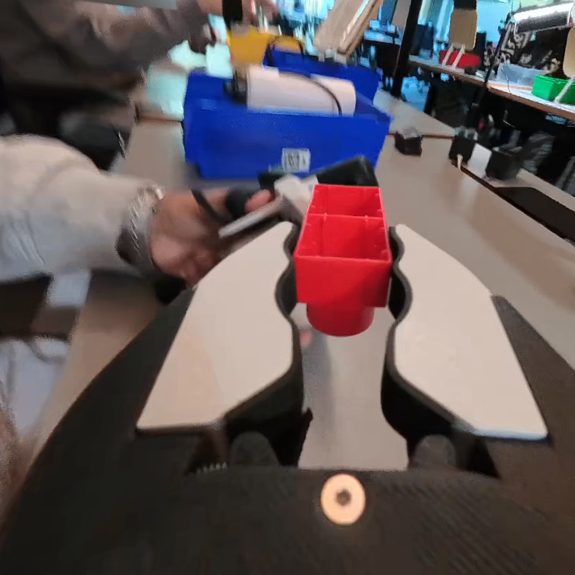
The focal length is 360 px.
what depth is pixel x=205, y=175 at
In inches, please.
20 inches.
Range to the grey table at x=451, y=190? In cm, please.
57 centimetres.
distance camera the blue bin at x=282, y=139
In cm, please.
49 centimetres.
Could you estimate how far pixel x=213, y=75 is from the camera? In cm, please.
59 centimetres.
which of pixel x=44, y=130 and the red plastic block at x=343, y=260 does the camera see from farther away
Pixel x=44, y=130.
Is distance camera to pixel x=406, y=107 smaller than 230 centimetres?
Yes.
